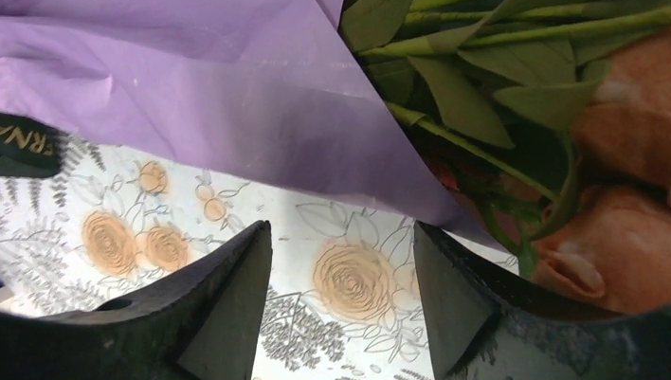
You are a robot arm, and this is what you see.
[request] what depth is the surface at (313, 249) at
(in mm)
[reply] 195 mm
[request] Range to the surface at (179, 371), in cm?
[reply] 7.1 cm
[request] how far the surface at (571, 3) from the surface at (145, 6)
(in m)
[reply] 0.122 m
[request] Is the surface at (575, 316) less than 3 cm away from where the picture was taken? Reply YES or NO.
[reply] NO
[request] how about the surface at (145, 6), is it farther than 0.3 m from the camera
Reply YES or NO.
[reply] NO
